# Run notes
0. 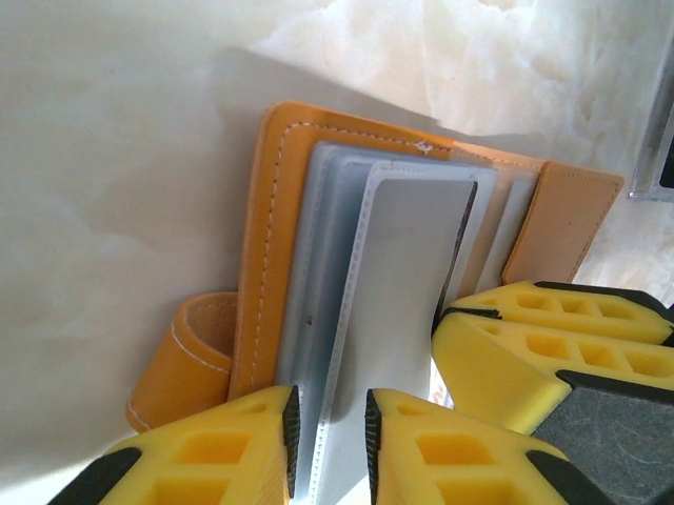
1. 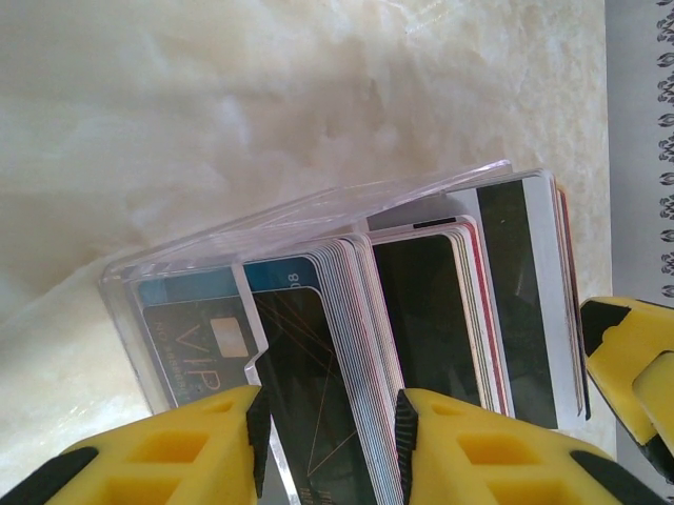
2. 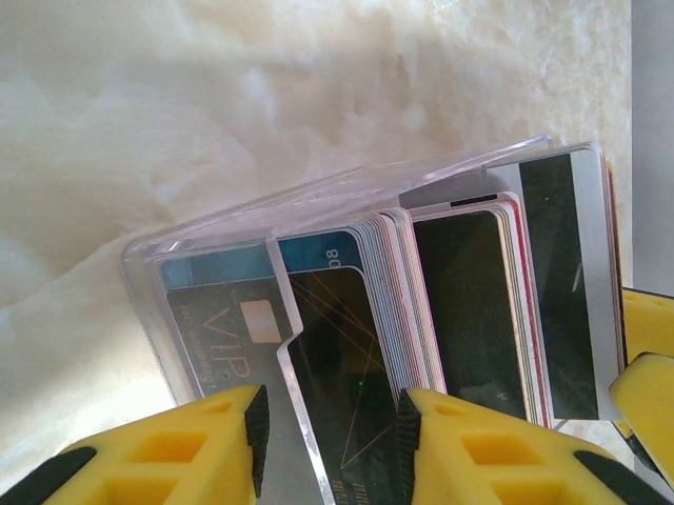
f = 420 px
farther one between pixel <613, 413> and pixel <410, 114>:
Pixel <410, 114>.
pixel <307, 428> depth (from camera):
9.9 cm.
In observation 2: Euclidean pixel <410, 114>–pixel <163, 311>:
13.2 cm.
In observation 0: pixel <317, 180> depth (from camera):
7.6 cm.
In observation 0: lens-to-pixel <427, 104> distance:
10.7 cm.
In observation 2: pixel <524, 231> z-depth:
11.2 cm.
